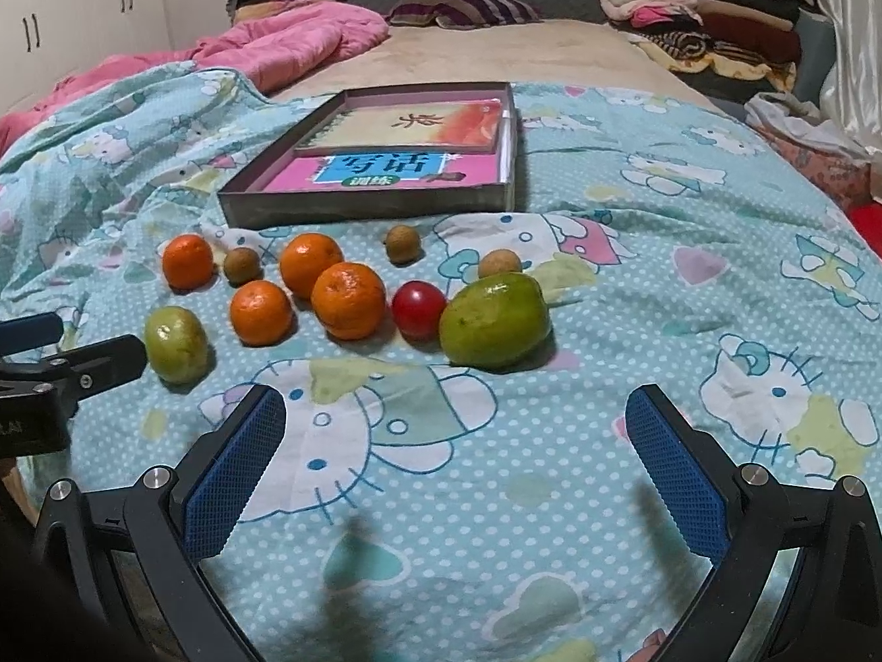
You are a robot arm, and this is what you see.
Does nudging the orange at column 347, row 297 on its right side, as the camera sees it, move it farther or closer, relative to the small tan fruit at column 498, row 262?
Farther.
To bring the green fruit at column 498, row 318 into the middle of the view after focusing on the orange at column 347, row 297, should I tell the operator to pan right or left?
Right.
